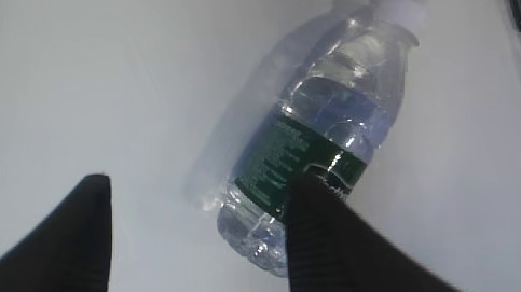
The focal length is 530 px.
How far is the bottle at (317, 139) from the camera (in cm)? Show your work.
True size ≈ 17.6 cm
Endpoints: (242, 254), (409, 0)
Apparent size = √((409 - 242)² + (254 - 0)²) = 304 px
Depth = focal length · true size / apparent size = 530 · 17.6 / 304 = 30.7 cm
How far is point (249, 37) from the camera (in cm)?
35.0
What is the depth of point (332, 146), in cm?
29.6
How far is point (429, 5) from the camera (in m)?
0.350
